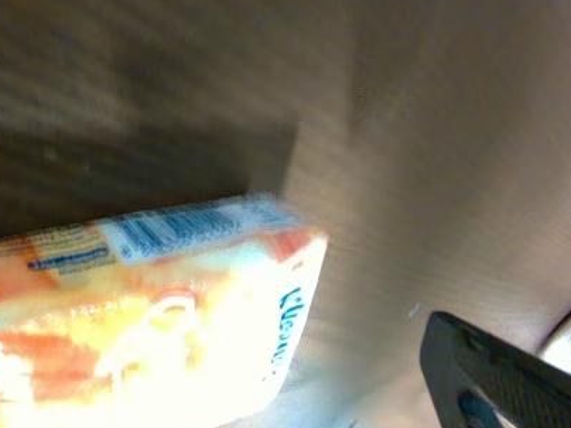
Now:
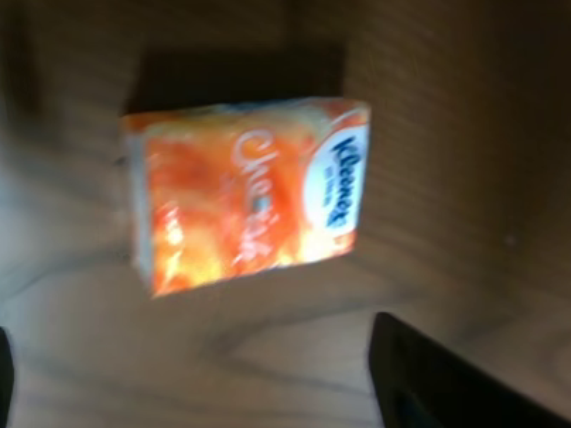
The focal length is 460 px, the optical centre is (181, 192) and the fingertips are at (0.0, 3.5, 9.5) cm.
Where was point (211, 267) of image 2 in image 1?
out of view
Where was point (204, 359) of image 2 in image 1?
out of view
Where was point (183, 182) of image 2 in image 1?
[51, 392]
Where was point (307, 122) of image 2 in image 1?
[246, 271]
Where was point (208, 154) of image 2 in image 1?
[94, 344]
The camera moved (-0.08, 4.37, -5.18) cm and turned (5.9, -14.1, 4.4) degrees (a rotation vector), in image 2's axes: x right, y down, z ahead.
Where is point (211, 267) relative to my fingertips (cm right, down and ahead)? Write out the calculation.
Match in image 1: out of view, so can't triangulate
Depth ≈ 13.6 cm
Right of the camera = (x - centre x) × depth / focal length = (211 - 181) × 13.6 / 460 = 0.9 cm
Down from the camera = (y - centre y) × depth / focal length = (267 - 192) × 13.6 / 460 = 2.2 cm
Offset = (right, down, depth) - fingertips = (0.9, 2.2, 13.6) - (0.0, 3.5, 9.5) = (0.9, -1.3, 4.1) cm
Is that point where the fingertips would close? no
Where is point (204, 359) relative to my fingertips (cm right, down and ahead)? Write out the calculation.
Match in image 1: out of view, so can't triangulate
Depth ≈ 19.4 cm
Right of the camera = (x - centre x) × depth / focal length = (204 - 181) × 19.4 / 460 = 1.0 cm
Down from the camera = (y - centre y) × depth / focal length = (359 - 192) × 19.4 / 460 = 7.0 cm
Offset = (right, down, depth) - fingertips = (1.0, 7.0, 19.4) - (0.0, 3.5, 9.5) = (1.0, 3.5, 9.9) cm
Is that point where the fingertips would close? no
